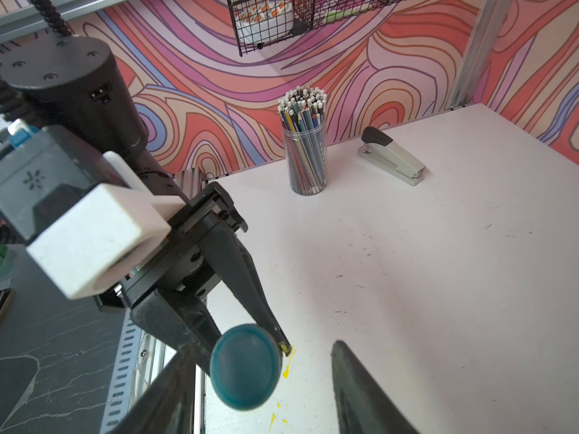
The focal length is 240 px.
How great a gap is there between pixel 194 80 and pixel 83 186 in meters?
0.56

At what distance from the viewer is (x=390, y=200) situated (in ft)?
1.65

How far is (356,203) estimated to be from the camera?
0.51m

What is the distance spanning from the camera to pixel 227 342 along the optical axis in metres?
0.12

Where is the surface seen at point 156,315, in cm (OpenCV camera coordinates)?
(-7.7, 5.3, 13.2)

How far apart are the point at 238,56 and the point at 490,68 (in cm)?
57.7

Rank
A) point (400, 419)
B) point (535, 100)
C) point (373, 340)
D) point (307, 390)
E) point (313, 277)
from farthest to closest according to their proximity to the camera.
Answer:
point (535, 100) → point (313, 277) → point (373, 340) → point (307, 390) → point (400, 419)

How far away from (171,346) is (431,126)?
2.256 feet

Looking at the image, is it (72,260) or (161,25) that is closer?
(72,260)

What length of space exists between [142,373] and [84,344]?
5.39 inches

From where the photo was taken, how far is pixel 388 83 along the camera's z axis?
637mm

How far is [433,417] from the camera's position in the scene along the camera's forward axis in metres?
0.30

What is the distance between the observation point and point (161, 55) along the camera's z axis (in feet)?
1.58

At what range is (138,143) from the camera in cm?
16.5

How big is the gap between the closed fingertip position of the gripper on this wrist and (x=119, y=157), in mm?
103

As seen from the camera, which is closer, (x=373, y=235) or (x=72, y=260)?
(x=72, y=260)

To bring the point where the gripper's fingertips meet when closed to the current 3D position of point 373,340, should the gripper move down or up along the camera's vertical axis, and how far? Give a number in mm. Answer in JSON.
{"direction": "down", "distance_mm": 111}

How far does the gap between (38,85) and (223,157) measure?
575 mm

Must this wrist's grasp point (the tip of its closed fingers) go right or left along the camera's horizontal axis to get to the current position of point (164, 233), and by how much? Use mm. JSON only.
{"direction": "left", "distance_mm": 44}

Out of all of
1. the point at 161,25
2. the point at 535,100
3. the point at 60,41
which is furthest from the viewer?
the point at 535,100

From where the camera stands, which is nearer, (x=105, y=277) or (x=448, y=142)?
(x=105, y=277)

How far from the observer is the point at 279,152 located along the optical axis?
705mm

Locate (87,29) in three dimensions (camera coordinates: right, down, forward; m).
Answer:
(-0.387, -0.335, 0.425)

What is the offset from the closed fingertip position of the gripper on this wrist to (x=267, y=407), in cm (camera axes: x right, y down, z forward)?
(-2.0, 18.4, 22.4)

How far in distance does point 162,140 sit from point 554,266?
78.1cm

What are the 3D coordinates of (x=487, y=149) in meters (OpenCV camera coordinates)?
(0.403, -0.130, 0.546)

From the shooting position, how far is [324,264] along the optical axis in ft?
1.43
